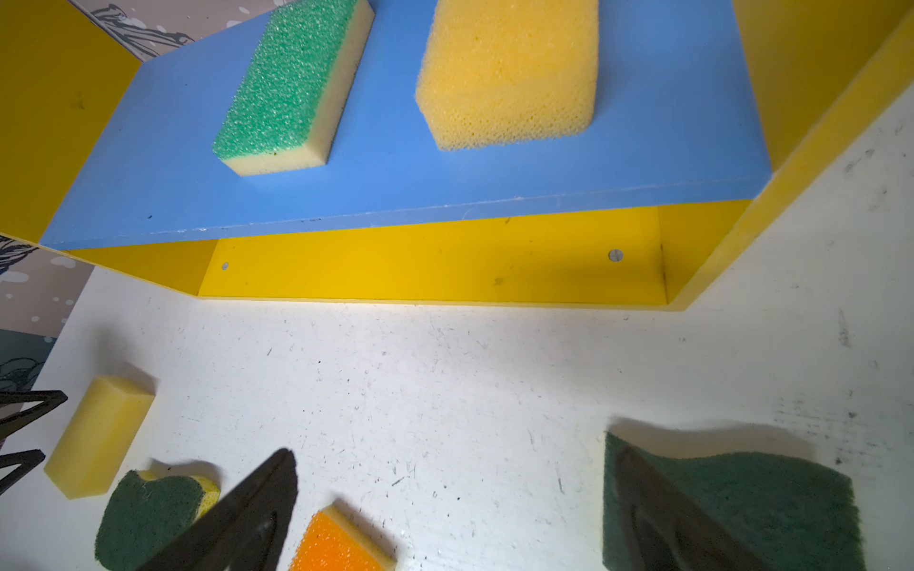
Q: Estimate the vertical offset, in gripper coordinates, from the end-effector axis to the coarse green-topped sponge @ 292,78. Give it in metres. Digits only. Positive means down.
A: -0.101
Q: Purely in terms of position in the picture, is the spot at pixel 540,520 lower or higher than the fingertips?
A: lower
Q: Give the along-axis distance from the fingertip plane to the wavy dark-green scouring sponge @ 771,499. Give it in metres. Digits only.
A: 0.035
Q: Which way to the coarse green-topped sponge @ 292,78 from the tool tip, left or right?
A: left
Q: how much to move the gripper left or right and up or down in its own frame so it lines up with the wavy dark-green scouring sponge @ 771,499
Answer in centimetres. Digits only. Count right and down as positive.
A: (16.1, 7.8)
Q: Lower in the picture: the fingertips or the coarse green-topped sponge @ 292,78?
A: the fingertips
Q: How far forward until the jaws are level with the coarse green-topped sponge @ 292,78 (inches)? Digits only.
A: 6.0
